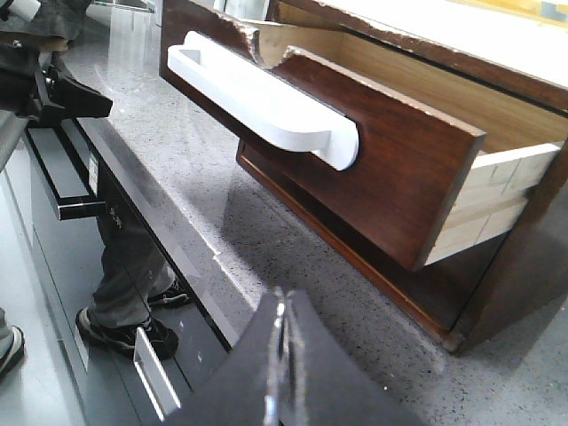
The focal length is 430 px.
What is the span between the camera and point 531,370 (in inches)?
13.90

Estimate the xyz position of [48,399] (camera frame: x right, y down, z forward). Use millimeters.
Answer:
(-596, 489, 1092)

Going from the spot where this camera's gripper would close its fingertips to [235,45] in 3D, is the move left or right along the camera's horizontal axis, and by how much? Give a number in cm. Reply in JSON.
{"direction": "left", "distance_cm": 3.9}

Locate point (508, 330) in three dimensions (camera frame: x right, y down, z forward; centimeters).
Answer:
(19.7, 11.3, 39.1)

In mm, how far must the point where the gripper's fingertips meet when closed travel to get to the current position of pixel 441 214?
123

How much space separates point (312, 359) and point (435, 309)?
0.974ft

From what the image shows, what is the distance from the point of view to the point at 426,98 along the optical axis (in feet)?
1.468

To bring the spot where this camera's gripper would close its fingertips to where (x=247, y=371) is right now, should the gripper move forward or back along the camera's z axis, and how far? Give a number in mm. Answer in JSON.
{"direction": "back", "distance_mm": 42}

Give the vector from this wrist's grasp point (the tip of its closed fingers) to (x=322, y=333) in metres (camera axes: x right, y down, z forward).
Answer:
(0.006, -0.005, -0.029)

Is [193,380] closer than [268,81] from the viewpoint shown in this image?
No

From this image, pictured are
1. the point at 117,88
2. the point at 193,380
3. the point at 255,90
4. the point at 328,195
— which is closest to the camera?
the point at 328,195

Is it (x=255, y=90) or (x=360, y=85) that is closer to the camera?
(x=360, y=85)

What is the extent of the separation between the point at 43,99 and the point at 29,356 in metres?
1.058

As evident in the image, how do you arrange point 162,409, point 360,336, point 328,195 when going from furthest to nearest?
1. point 162,409
2. point 360,336
3. point 328,195

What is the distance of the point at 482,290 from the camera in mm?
314

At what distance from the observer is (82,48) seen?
828 mm

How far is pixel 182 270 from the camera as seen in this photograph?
0.432 meters

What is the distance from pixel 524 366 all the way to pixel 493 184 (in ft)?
0.675

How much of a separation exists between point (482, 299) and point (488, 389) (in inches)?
2.70

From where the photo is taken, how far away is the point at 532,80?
278 millimetres

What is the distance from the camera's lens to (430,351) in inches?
13.47

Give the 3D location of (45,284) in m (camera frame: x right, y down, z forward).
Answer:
(-0.779, 0.260, 1.413)

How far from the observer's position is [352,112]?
242 mm

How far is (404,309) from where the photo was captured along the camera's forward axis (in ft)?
1.221

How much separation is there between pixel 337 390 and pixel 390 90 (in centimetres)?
19.0

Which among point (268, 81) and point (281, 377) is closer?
point (281, 377)

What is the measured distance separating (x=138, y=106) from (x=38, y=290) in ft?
3.395
